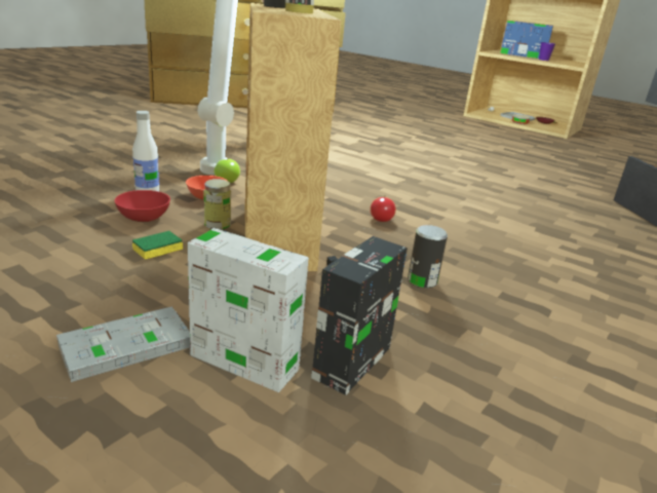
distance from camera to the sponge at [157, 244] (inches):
45.3
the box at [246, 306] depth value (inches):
30.5
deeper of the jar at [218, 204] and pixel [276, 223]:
jar at [218, 204]
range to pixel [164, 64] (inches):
92.6
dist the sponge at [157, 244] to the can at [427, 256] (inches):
22.6
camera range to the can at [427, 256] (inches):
43.3
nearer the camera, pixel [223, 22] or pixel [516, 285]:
pixel [516, 285]
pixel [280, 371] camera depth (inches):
31.3
